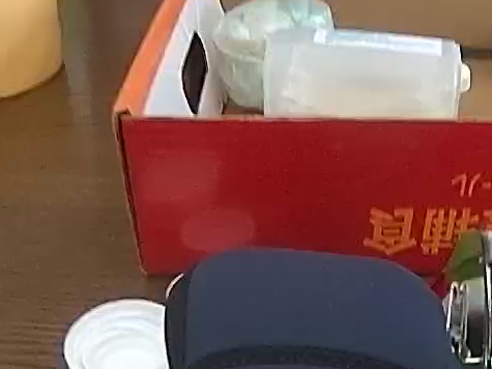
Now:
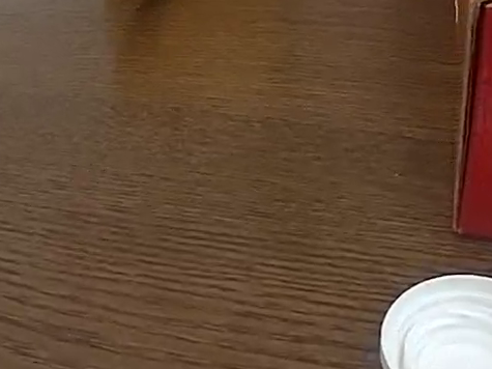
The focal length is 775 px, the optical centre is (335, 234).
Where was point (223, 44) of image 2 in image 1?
[8, 149]
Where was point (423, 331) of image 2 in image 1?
[99, 341]
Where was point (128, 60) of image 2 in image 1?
out of view
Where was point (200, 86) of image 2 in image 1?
out of view
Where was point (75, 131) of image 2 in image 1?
out of view
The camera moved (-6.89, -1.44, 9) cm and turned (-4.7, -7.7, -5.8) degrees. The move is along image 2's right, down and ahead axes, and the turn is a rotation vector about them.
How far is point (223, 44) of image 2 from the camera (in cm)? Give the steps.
In image 1: (8, 149)
Lens distortion: too large to triangulate
Depth ≈ 31.1 cm
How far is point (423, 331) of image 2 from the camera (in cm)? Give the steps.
In image 1: (99, 341)
Lens distortion: too large to triangulate
Depth ≈ 17.0 cm
